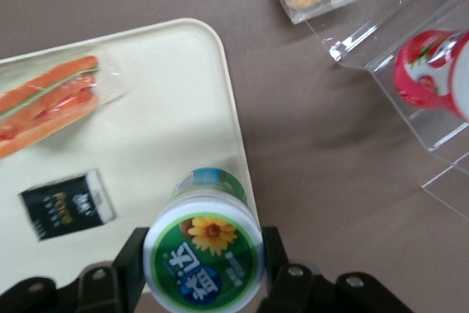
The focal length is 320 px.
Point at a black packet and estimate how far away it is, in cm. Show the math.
Location: (69, 205)
Edge pixels: (29, 216), (106, 195)
Apparent size = √((106 − 29)² + (216 − 195)²) = 80 px
True size ≈ 7.4 cm
Distance = focal length × true size ÷ apparent size = 320 × 7.4 ÷ 80 = 29.6 cm
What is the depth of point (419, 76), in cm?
18.0
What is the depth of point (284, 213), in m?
0.334
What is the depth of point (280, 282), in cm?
10.0
